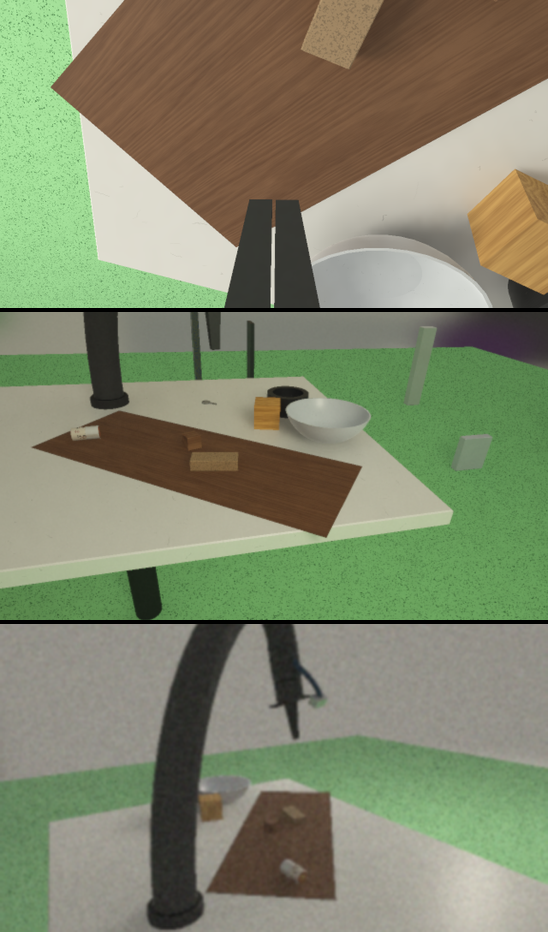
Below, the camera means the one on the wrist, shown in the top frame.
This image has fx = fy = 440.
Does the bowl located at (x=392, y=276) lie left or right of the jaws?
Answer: Right, that's it.
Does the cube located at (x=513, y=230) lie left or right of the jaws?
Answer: Right, that's it.
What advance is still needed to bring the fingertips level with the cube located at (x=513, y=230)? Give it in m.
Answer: 0.130 m or so.
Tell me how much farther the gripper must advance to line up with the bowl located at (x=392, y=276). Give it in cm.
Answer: Looks like 18.5 cm.
